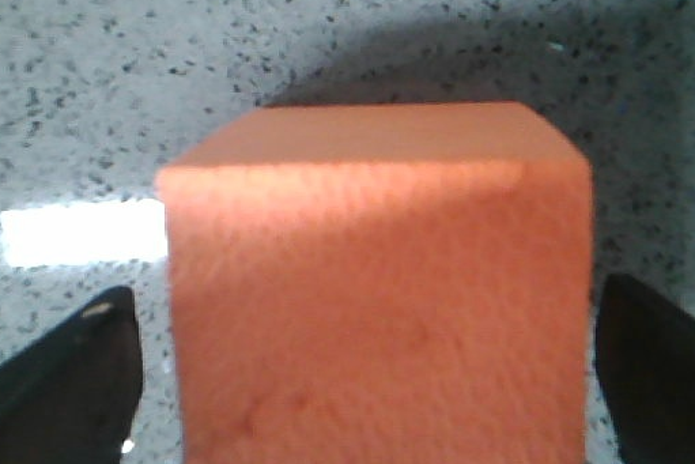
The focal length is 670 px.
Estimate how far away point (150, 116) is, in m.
0.157
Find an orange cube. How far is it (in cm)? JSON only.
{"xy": [378, 263], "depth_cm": 9.4}
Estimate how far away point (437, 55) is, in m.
0.151
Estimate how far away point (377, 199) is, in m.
0.093
